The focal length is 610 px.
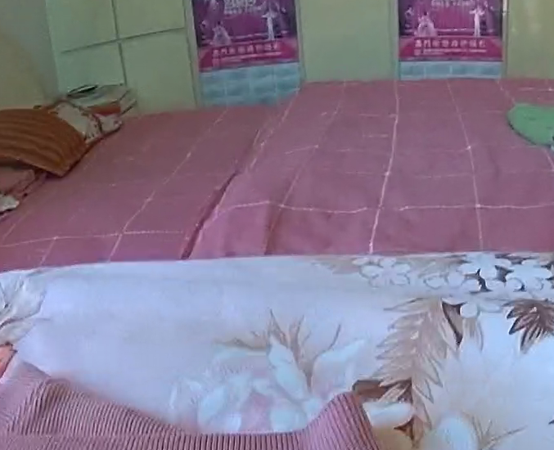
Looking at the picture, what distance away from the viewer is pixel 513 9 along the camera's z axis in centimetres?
206.5

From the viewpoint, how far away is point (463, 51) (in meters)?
2.157

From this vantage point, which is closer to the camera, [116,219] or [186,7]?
[116,219]

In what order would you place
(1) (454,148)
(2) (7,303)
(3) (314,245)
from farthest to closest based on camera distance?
(1) (454,148) → (3) (314,245) → (2) (7,303)

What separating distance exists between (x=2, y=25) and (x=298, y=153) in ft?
4.629

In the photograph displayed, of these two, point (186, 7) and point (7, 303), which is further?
point (186, 7)

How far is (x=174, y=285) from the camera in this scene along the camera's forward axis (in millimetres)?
278

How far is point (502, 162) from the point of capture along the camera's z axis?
1060 mm

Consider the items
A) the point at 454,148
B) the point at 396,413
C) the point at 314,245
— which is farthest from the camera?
the point at 454,148

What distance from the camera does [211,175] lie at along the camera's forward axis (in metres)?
1.309

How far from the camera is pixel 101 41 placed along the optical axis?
231.4 cm

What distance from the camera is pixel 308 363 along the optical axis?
0.715 ft

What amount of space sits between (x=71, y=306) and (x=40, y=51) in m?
2.251

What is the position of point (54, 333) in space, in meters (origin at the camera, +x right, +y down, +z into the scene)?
(-0.101, 0.044, 0.261)

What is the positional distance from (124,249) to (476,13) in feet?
5.393

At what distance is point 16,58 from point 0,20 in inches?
6.57

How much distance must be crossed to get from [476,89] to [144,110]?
4.416 feet

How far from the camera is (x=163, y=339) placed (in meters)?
0.243

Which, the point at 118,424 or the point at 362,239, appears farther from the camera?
the point at 362,239

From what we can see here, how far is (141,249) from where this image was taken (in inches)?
40.61

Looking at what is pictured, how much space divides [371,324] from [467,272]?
0.186 ft

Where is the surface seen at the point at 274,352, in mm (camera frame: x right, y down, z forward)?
(-1, 47, 226)

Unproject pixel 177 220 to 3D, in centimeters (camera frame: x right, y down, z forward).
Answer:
(-18.1, -1.2, 112.0)
